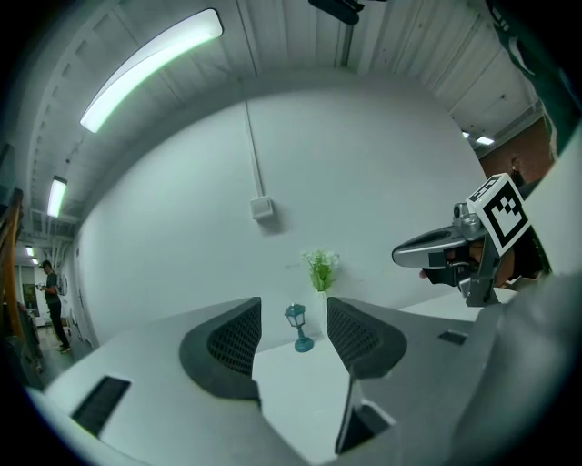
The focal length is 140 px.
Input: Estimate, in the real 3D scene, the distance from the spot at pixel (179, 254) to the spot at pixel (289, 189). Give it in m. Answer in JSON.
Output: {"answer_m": 0.650}
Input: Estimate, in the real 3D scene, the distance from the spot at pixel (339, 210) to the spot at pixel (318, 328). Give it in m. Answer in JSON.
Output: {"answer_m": 0.515}
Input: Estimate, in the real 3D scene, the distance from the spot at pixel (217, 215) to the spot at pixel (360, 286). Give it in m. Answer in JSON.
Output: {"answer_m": 0.723}
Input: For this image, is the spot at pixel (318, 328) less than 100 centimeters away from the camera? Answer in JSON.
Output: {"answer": true}
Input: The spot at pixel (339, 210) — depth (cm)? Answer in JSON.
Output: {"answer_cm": 57.8}
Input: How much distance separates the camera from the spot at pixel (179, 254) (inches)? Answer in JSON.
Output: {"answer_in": 23.2}
